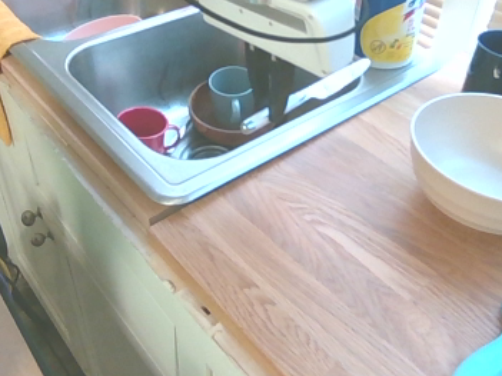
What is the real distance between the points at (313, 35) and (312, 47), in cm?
1.6
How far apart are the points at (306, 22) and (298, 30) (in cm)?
1.7
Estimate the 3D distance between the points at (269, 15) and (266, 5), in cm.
1.1
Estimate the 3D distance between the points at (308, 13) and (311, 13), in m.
0.003
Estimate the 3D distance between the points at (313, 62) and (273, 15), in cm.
6.4
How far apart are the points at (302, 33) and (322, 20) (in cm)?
3.6
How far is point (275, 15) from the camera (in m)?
0.560
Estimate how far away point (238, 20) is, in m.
0.615
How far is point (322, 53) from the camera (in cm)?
52.4
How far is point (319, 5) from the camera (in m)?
0.504
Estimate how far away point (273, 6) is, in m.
0.560
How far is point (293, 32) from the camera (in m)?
0.548
